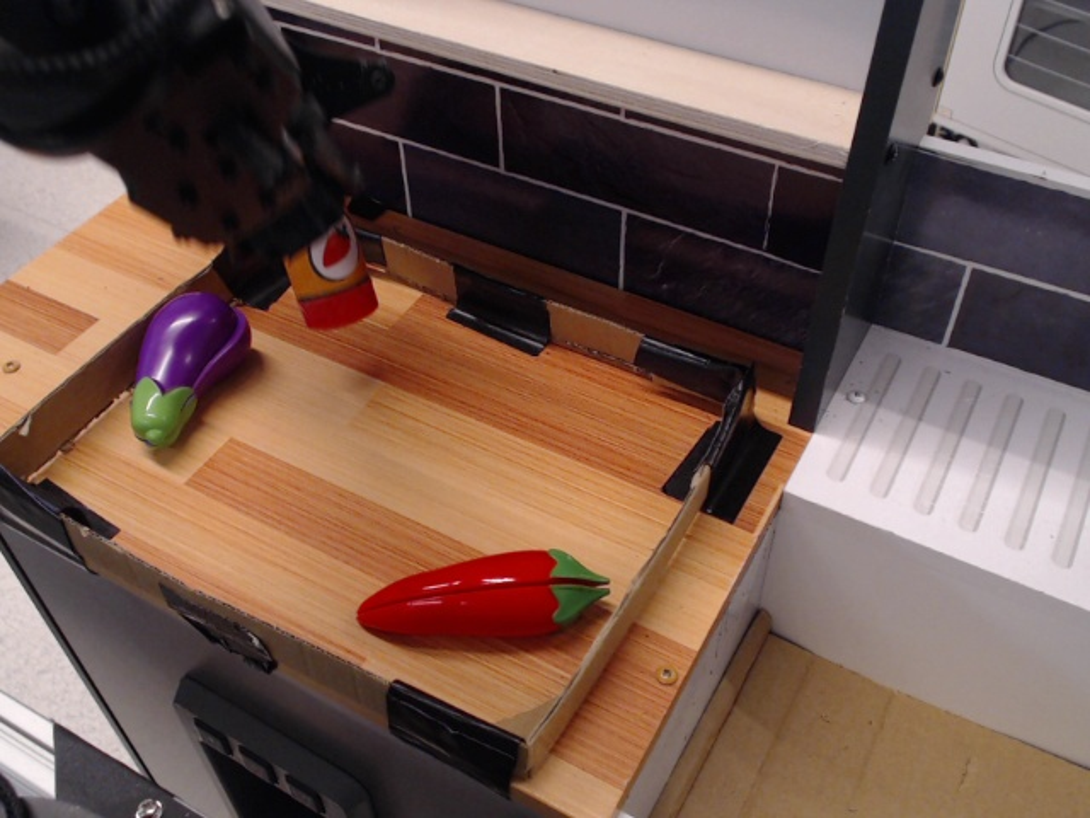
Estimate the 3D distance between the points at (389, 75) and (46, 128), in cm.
19.8
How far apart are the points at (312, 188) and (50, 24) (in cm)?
13.7
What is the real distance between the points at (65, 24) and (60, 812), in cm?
18.3
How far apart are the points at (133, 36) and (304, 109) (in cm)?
12.4
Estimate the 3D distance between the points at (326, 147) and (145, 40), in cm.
11.4
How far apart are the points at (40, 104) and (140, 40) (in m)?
0.023
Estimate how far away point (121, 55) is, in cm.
20.0
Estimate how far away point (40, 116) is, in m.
0.202
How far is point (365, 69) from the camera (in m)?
0.386
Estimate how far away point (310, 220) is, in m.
0.326
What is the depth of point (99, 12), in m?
0.200
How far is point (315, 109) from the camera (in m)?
0.389
